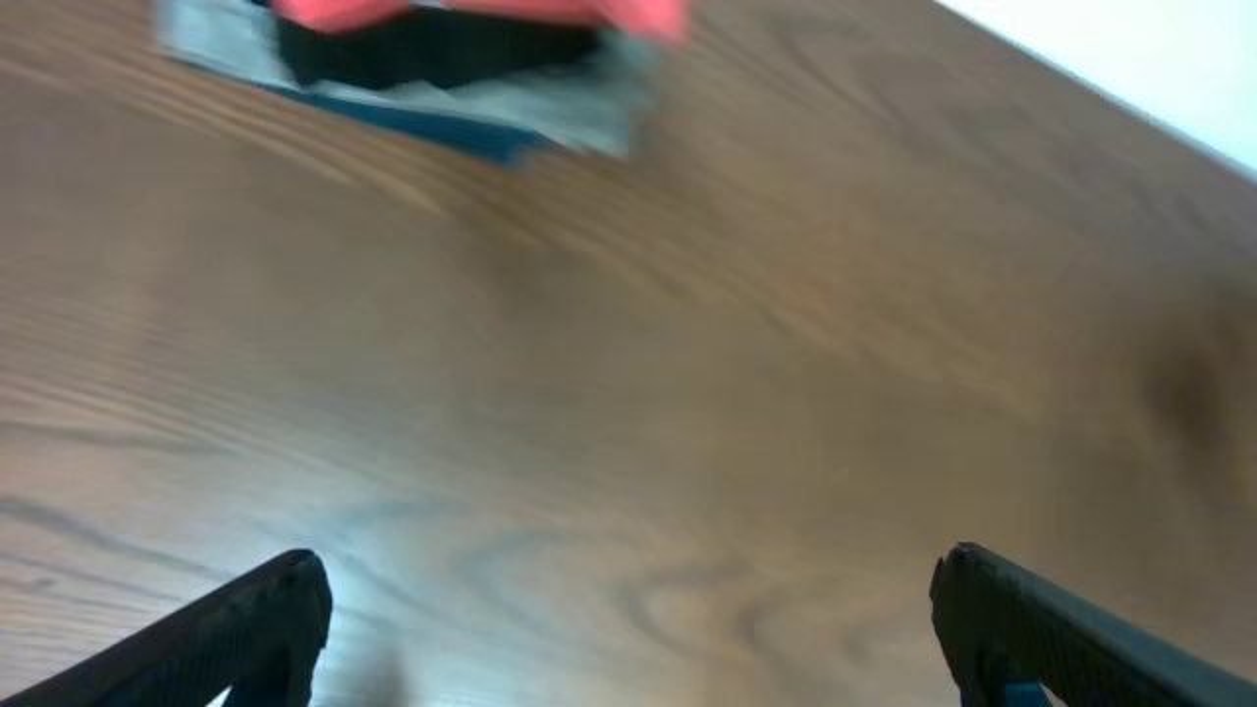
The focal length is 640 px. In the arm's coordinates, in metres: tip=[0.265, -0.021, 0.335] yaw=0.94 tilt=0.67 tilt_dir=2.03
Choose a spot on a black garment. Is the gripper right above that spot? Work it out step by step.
Black garment: at (446, 48)
Spot straight below the gripper: (451, 468)
Gap right in the picture ≈ -0.020 m
Gap up in the picture ≈ 0.244 m
Picture right, in the arm's axes = (cos(yaw), sin(yaw)) = (cos(0.94), sin(0.94)) = (0.590, 0.808)
Picture up, in the arm's axes = (-sin(yaw), cos(yaw)) = (-0.808, 0.590)
Move = gap right × picture right + gap up × picture up = -0.020 × (0.590, 0.808) + 0.244 × (-0.808, 0.590) = (-0.209, 0.128) m
Target = tip + move = (0.265, -0.021) + (-0.209, 0.128) = (0.056, 0.107) m
Length of the move = √((-0.209)² + 0.128²) = 0.245 m
Lined up (within 0.02 m)? 0.245 ≥ 0.02, so no
